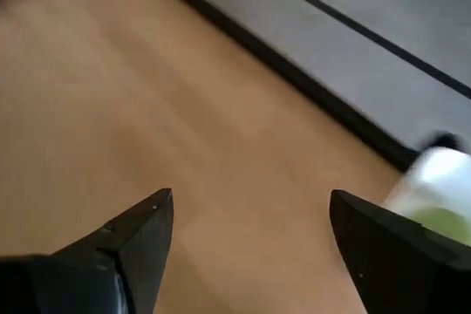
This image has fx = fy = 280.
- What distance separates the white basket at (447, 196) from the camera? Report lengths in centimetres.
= 25.7
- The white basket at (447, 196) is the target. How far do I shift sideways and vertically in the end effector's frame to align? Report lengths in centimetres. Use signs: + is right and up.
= [+19.0, -6.9]
